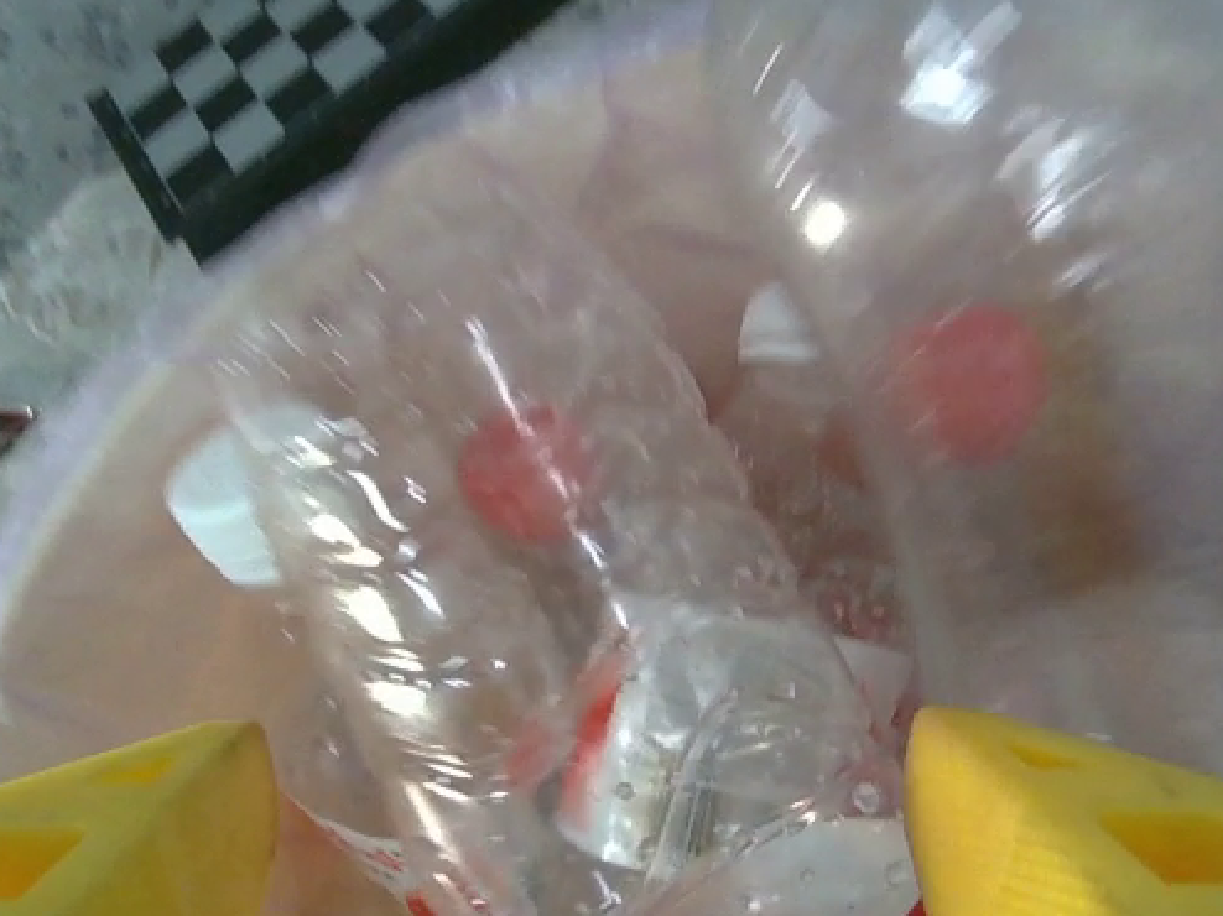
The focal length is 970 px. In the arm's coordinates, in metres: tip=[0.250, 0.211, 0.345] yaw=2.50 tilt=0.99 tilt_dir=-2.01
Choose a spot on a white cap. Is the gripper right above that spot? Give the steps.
White cap: at (211, 506)
Spot straight below the gripper: (839, 897)
Gap right in the image ≈ -0.081 m
Gap up in the image ≈ 0.053 m
Image right, in the arm's axes = (cos(yaw), sin(yaw)) = (cos(2.50), sin(2.50)) = (-0.801, 0.598)
Image up, in the arm's axes = (-sin(yaw), cos(yaw)) = (-0.598, -0.801)
Move = gap right * image right + gap up * image up = -0.081 * (-0.801, 0.598) + 0.053 * (-0.598, -0.801) = (0.033, -0.091) m
Goal = tip + move = (0.250, 0.211) + (0.033, -0.091) = (0.283, 0.120) m
Distance to move = sqrt(0.033^2 + (-0.091)^2) = 0.097 m
Lined up (within 0.02 m)? 0.097 >= 0.02, so no
